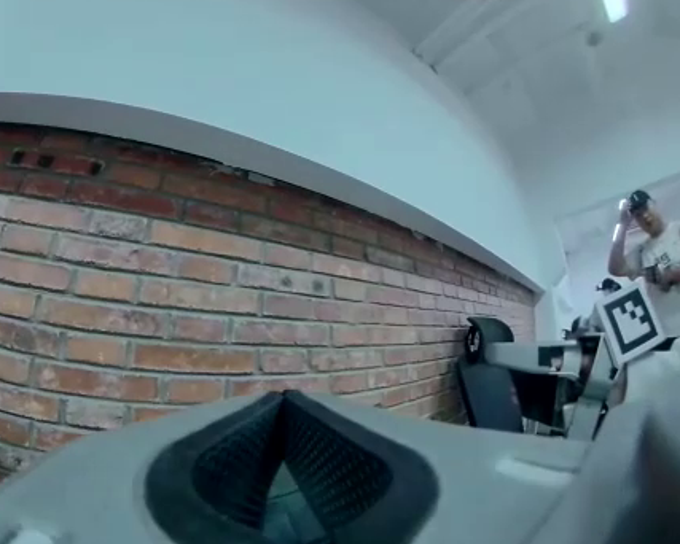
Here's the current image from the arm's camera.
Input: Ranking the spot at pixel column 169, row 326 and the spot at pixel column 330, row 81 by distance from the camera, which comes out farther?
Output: spot at pixel column 330, row 81
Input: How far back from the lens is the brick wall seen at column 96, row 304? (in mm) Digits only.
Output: 274
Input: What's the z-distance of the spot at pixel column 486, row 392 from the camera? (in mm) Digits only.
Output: 792
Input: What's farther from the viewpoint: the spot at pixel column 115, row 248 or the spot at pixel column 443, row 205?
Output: spot at pixel column 443, row 205
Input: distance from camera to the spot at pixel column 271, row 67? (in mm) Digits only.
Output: 462
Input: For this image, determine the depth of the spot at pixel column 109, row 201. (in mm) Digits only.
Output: 312
